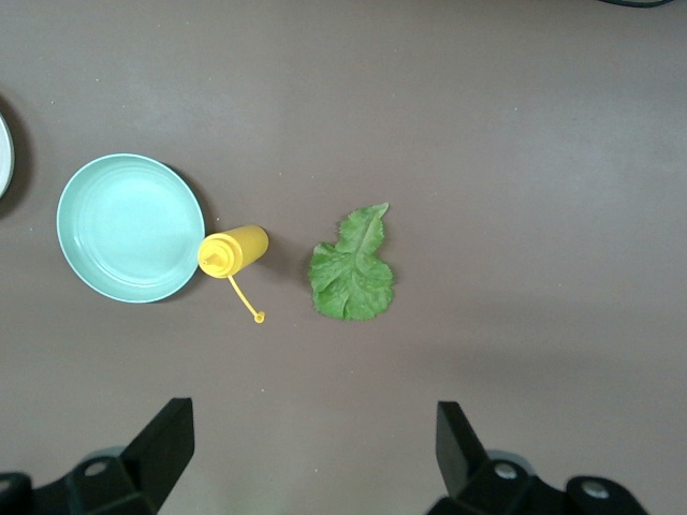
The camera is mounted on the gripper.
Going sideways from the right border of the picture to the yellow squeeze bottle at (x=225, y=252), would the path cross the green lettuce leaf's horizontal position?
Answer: yes
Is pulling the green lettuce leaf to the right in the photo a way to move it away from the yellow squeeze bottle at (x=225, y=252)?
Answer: yes
